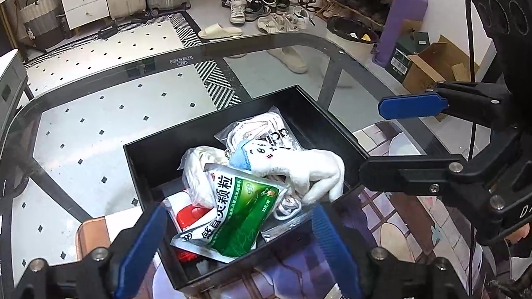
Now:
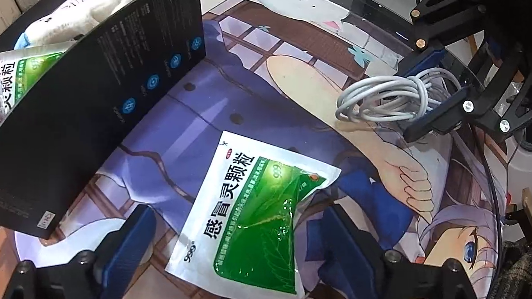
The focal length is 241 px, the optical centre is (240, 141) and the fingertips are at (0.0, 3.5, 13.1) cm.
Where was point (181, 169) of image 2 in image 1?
[311, 287]
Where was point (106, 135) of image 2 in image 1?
[269, 251]
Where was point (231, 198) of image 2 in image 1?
out of view
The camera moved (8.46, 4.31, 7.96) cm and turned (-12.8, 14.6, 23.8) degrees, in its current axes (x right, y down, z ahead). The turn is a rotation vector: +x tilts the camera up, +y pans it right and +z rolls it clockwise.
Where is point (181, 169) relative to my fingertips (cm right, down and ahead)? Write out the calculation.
Match in image 1: (311, 287)
Lens distortion: too large to triangulate
Estimated depth ≈ 13.1 cm
Right of the camera = (x - centre x) * depth / focal length = (181 - 240) * 13.1 / 241 = -3.2 cm
Down from the camera = (y - centre y) * depth / focal length = (169 - 141) * 13.1 / 241 = 1.5 cm
Offset = (right, down, depth) - fingertips = (-3.2, 1.5, 13.1) - (0.0, 3.5, 13.1) = (-3.2, -2.0, 0.0) cm
Between the fingers? maybe
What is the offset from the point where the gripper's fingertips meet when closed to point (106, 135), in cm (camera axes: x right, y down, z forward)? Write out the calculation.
Match in image 1: (269, 251)
Lens distortion: too large to triangulate
Estimated depth ≈ 12.3 cm
Right of the camera ≈ -7.7 cm
Down from the camera ≈ -0.3 cm
Offset = (right, down, depth) - fingertips = (-7.7, -0.3, 12.3) - (0.0, 3.5, 13.1) = (-7.7, -3.8, -0.8) cm
Between the fingers? no
